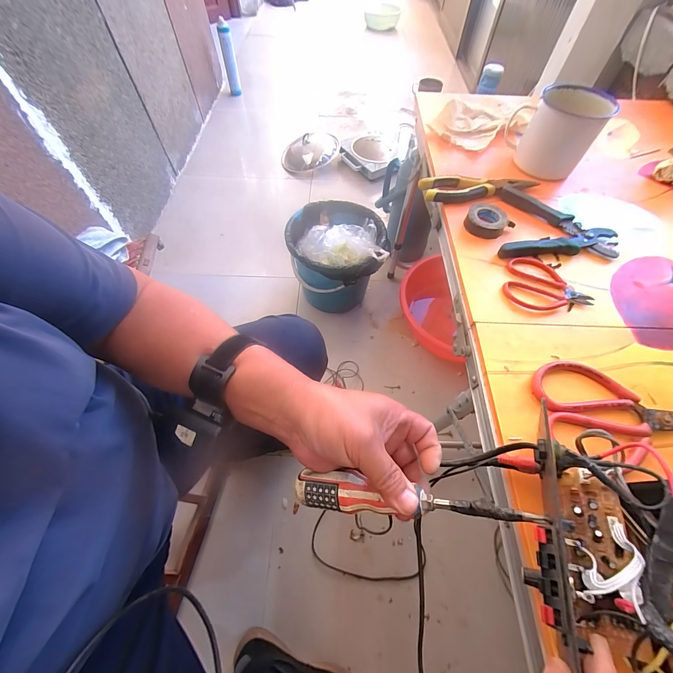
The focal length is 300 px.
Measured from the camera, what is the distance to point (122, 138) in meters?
1.048

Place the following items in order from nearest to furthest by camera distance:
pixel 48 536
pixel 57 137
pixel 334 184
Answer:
pixel 48 536, pixel 57 137, pixel 334 184

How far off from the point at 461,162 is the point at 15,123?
37.92 inches

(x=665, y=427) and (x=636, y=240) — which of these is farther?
(x=636, y=240)

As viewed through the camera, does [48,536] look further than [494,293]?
No

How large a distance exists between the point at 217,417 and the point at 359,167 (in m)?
1.400

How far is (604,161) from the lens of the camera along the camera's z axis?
51.9 cm

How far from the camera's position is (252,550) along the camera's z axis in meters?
0.677

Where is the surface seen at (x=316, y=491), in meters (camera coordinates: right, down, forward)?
(-0.017, 0.134, 0.263)

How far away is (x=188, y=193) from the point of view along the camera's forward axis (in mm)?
1432

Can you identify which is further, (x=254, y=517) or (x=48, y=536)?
(x=254, y=517)

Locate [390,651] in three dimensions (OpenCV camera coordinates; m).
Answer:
(0.106, 0.623, 0.603)

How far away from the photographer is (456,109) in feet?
1.826

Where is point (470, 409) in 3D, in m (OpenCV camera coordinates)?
(0.192, 0.105, 0.437)

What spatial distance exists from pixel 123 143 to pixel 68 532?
128.3cm

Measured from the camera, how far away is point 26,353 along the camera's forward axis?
182mm

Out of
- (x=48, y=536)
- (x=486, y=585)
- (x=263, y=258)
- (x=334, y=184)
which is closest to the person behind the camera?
(x=48, y=536)

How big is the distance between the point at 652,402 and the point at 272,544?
0.722 meters

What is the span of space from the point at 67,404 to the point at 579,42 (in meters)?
1.178

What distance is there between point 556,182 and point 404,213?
406 mm

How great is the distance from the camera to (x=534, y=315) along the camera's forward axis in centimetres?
36.3

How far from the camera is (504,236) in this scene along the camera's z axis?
1.443 ft

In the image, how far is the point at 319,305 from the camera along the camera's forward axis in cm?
104.4
